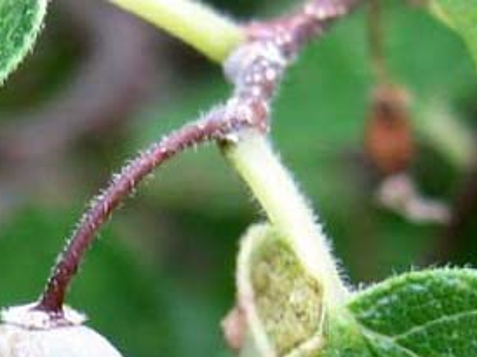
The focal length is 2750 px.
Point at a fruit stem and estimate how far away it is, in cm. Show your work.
Position in the image: (126, 187)
Endpoints: (35, 307), (234, 105)
Size in pixels = √((234 − 35)² + (307 − 105)²) = 284 px
Physical size ≈ 1.1 cm
Distance = focal length × physical size / size in pixels = 2750 × 1.1 / 284 = 10.7 cm
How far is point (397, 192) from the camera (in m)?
0.136
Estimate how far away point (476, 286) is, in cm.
10.6
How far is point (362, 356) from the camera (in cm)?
10.7
